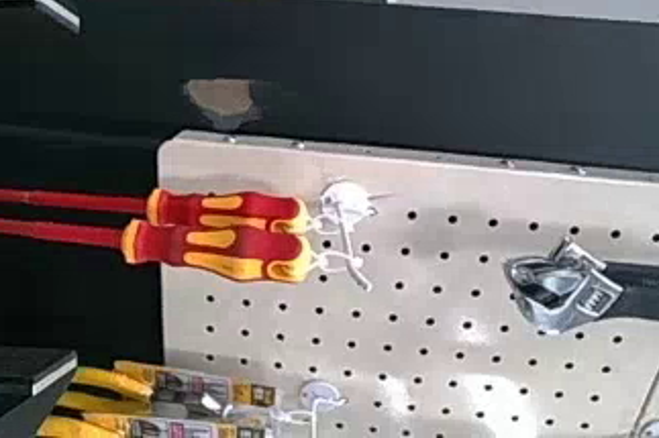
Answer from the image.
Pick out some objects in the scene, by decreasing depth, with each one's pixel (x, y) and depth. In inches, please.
- white pegboard hook: [317, 398], 14.6 in
- white pegboard hook: [343, 204], 12.3 in

